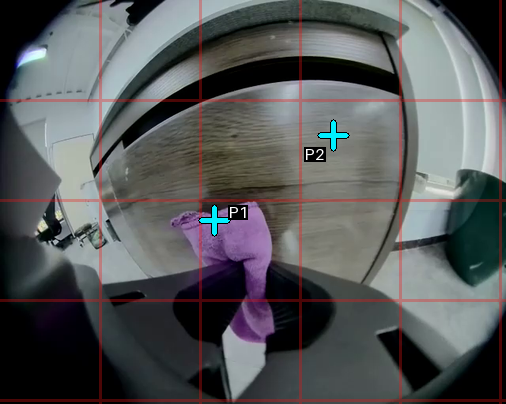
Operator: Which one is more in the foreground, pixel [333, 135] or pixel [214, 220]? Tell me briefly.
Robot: Pixel [333, 135], I think.
